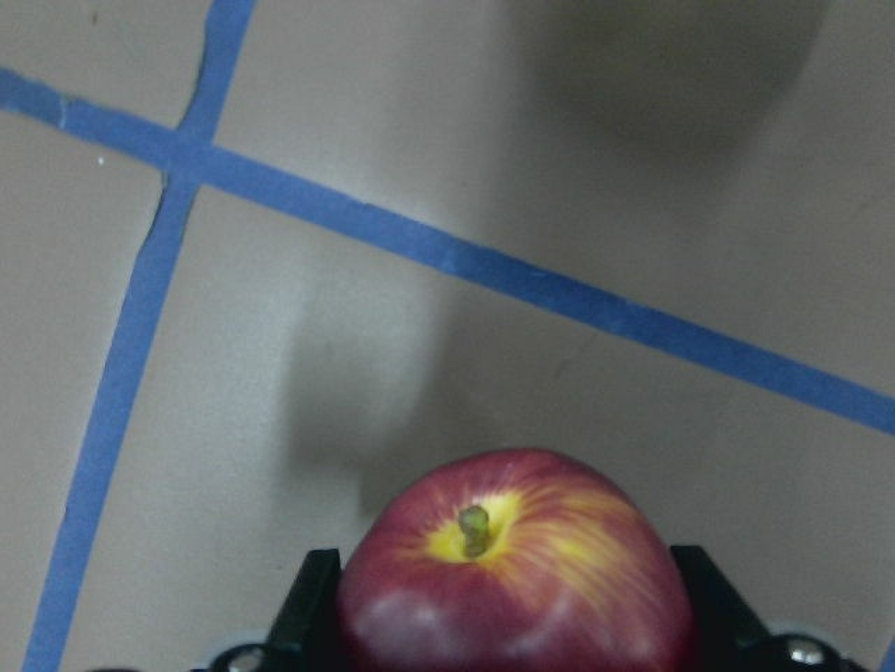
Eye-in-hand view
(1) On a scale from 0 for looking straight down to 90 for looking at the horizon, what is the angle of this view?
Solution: 10 deg
